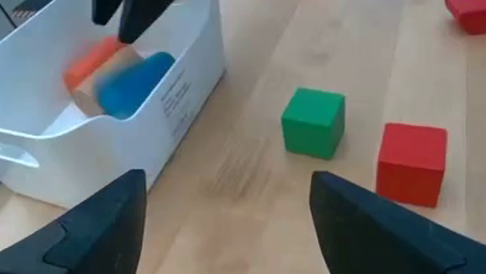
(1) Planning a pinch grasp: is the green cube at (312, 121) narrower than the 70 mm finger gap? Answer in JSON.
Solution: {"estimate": true}
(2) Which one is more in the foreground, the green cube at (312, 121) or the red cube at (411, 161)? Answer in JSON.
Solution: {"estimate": "red cube"}
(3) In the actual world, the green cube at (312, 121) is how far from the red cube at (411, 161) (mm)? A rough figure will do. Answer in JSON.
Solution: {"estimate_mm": 56}
